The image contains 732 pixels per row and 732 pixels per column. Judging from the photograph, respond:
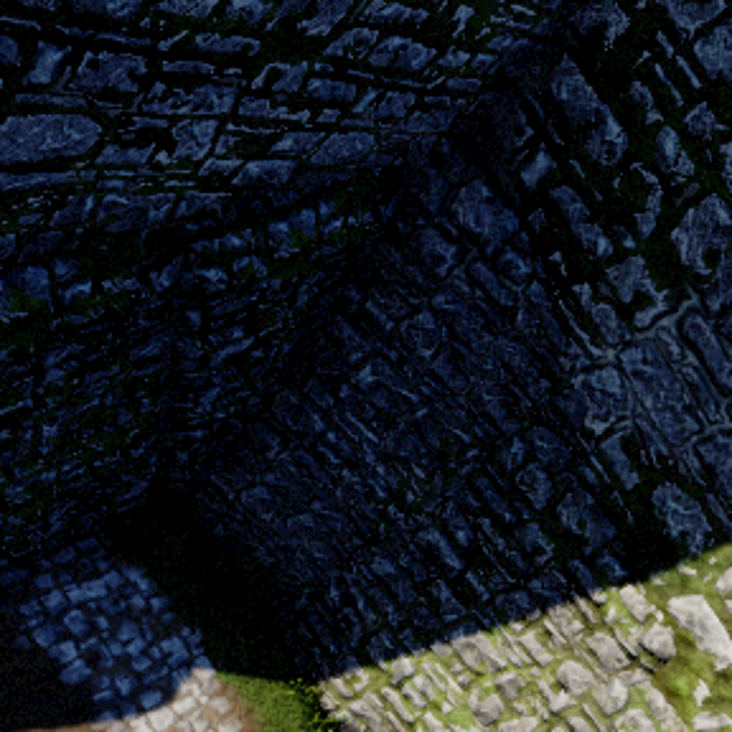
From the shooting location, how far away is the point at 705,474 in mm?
9469

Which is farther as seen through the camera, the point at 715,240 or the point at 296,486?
the point at 296,486

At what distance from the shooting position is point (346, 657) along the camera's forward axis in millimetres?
12308

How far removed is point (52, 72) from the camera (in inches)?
243

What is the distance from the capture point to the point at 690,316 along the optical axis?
30.7ft

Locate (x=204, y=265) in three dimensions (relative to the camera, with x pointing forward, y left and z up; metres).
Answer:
(9.02, 1.67, 0.96)

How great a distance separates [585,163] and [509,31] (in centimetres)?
167

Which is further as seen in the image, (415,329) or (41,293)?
(415,329)

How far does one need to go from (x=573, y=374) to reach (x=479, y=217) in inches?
89.5

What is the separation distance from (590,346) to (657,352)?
0.84 m

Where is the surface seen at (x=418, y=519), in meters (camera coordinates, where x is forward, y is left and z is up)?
(11.66, -0.78, -2.31)

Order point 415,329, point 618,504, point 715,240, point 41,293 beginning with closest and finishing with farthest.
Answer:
1. point 41,293
2. point 715,240
3. point 618,504
4. point 415,329

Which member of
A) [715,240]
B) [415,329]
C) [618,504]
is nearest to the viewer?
[715,240]

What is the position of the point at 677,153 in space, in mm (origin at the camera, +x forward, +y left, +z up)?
(9196, -3414, 2215)

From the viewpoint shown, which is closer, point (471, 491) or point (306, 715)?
point (471, 491)

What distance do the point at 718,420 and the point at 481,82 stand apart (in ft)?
15.5

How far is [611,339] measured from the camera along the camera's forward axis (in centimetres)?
997

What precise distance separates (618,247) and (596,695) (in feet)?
19.4

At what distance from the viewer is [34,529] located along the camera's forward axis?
10612mm

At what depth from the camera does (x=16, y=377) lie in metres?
8.52

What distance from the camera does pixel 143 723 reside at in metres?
10.9

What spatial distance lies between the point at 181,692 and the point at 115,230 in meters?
6.83

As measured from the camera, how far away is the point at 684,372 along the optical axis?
9.46 metres
